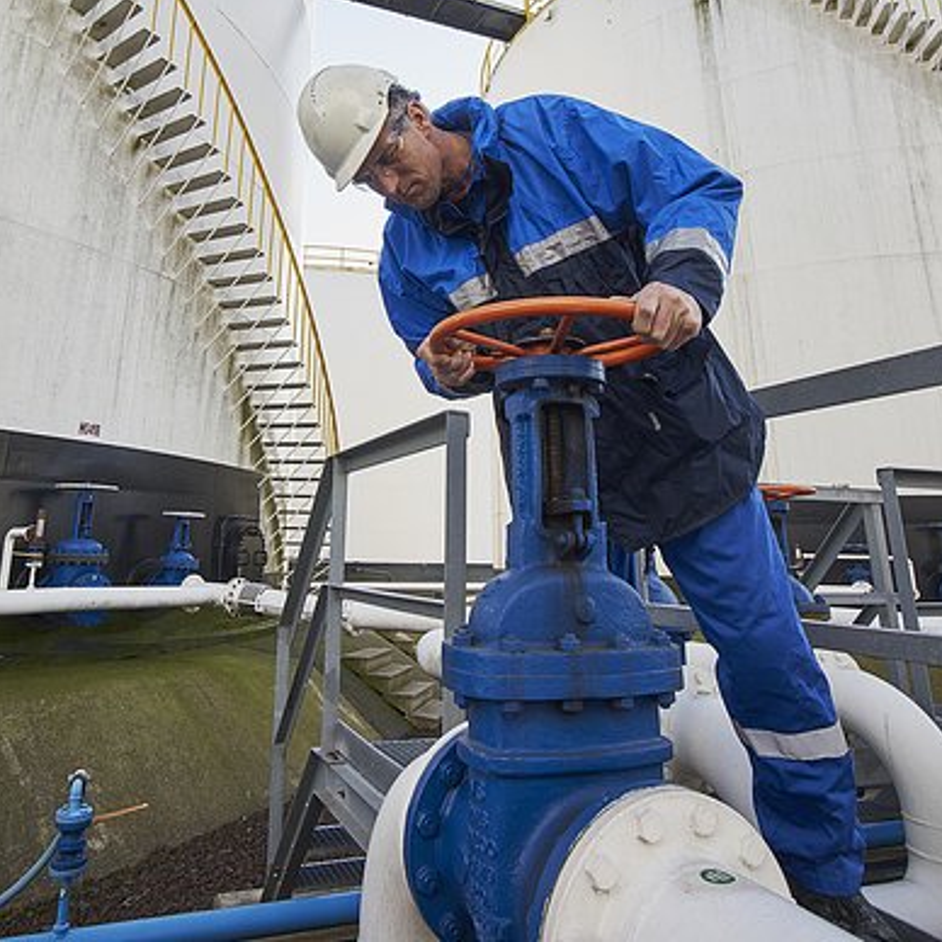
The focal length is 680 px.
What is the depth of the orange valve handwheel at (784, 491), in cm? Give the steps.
Endpoints: (761, 491), (816, 491)
Physical size ≈ 24.8 cm
Size in pixels = 816 − 761 = 55 px
Distance = focal length × physical size ÷ size in pixels = 680 × 24.8 ÷ 55 = 306.6 cm
